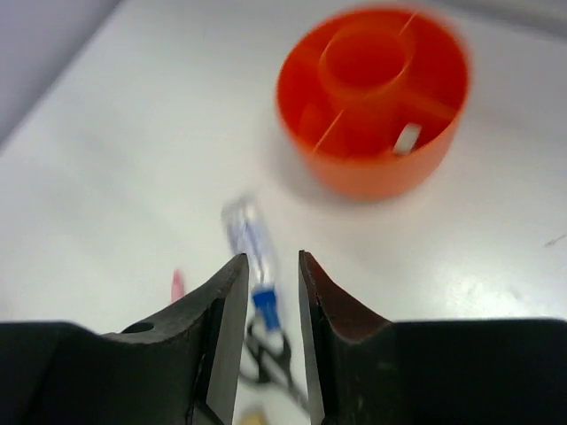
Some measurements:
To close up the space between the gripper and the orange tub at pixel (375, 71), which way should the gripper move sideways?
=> right
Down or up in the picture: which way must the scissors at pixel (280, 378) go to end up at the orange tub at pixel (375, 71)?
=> up
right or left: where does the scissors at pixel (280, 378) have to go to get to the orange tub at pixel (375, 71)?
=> right
